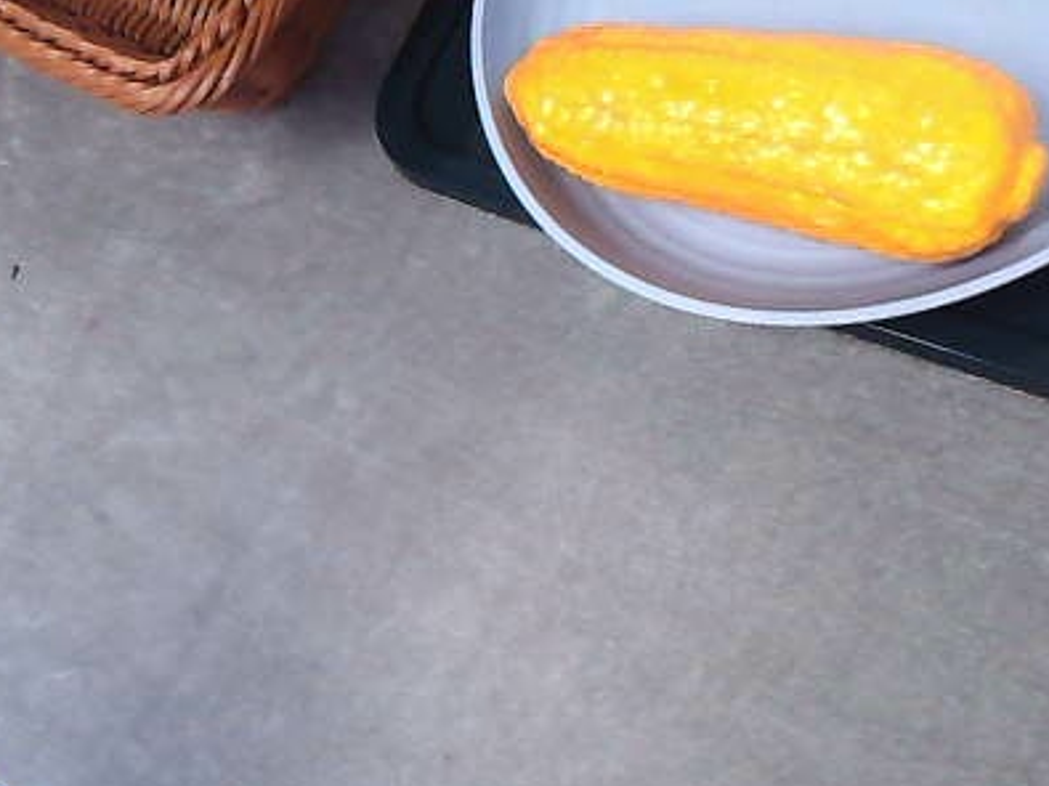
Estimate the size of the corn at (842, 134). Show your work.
Actual span: about 13.5 cm
Opposite edges: (520, 58), (1042, 181)
Span in the image = sqrt((1042 - 520)^2 + (181 - 58)^2) = 536 px
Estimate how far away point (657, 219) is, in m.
0.331
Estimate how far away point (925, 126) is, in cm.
26.8
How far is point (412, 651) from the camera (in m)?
0.338
